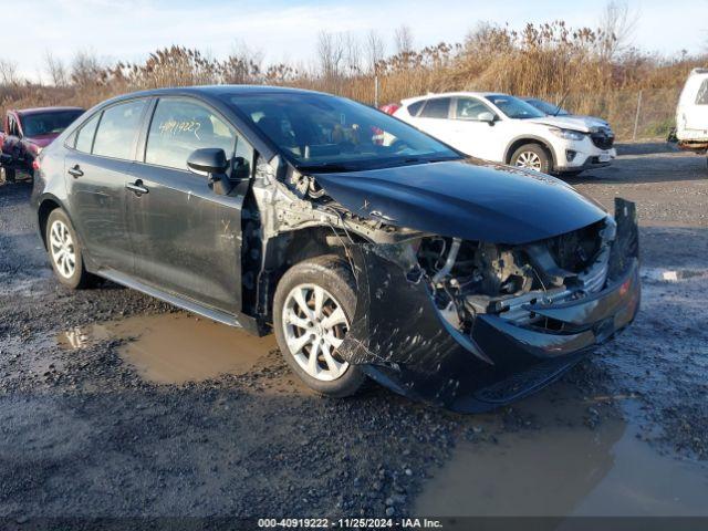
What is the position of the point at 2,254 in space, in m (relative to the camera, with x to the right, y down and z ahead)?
(-4.13, -0.12, 7.23)

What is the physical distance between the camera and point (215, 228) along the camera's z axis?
3.83m

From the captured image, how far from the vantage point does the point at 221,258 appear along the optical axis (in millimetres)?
3832

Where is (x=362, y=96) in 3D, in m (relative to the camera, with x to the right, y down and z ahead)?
(0.29, -5.99, 21.81)

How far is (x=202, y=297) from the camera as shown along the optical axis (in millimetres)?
4078

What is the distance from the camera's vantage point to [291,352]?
3.63 m

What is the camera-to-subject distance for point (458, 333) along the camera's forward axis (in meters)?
2.80

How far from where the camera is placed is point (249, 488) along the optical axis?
2771 millimetres

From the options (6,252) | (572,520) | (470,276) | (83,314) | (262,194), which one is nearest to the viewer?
(572,520)

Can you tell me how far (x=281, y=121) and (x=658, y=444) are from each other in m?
2.89

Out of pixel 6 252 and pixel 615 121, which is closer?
pixel 6 252

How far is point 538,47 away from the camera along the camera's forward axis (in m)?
21.6

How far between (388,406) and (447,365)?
27.8 inches

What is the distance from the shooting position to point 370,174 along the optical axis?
3.65 m

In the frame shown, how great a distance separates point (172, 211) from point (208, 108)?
73 cm

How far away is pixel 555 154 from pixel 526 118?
1088mm

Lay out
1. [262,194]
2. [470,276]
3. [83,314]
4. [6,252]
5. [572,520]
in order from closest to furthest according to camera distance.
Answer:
[572,520]
[470,276]
[262,194]
[83,314]
[6,252]

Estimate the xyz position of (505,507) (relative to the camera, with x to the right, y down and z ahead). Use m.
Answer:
(0.65, 1.04, 2.63)

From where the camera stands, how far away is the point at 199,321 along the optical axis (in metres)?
4.88

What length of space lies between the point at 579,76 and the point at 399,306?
21220 mm

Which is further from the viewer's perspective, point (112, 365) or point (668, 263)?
point (668, 263)

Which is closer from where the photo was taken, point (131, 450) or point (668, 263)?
point (131, 450)

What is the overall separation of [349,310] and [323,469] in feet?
2.66
